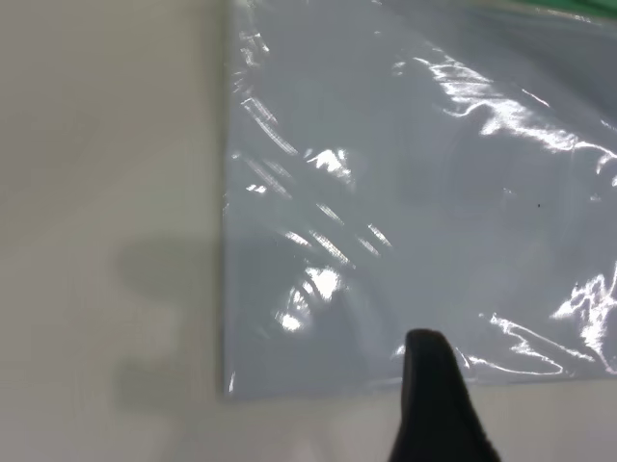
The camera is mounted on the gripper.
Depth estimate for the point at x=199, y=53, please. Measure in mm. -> 294 mm.
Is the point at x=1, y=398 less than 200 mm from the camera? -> No.
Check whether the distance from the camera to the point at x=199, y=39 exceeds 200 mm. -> Yes.
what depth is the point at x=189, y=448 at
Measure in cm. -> 27.9 cm.
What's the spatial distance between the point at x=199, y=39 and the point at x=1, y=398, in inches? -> 7.6 in.
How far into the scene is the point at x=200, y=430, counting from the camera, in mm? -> 281 mm.
